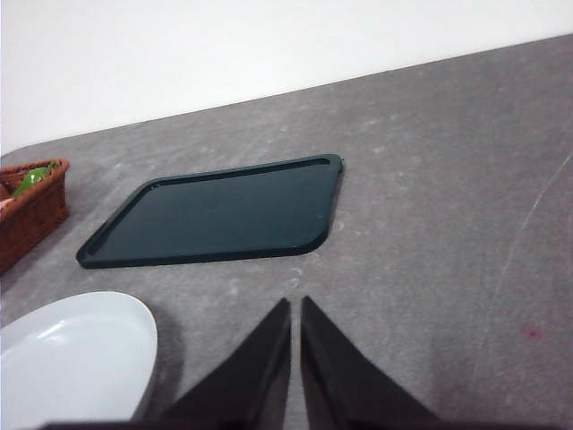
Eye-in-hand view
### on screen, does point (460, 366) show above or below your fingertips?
below

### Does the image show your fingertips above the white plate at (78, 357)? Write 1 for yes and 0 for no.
1

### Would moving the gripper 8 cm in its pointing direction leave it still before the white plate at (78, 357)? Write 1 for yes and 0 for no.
1

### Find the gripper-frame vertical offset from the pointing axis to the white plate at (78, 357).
13.4 cm down

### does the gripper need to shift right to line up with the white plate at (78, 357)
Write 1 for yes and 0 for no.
0

